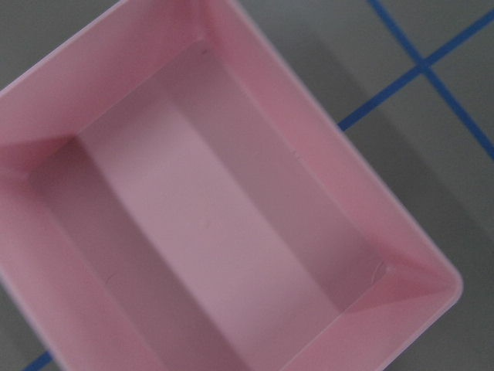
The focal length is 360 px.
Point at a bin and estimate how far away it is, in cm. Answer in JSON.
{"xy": [231, 233], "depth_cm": 34.6}
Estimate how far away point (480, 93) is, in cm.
36.4
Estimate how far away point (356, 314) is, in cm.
32.2
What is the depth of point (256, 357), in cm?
33.3
